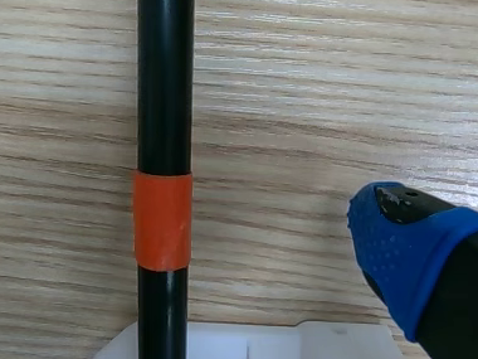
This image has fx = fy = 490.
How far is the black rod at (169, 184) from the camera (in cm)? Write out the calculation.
Physical size: about 1.2 cm
Endpoints: (136, 184), (190, 185)
Size in pixels = sqrt((190 - 136)^2 + (185 - 184)^2) = 54 px
Depth = focal length * physical size / size in pixels = 490 * 1.2 / 54 = 10.9 cm
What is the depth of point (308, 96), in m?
0.126
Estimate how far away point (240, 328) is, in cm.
14.7
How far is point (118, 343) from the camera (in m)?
0.140
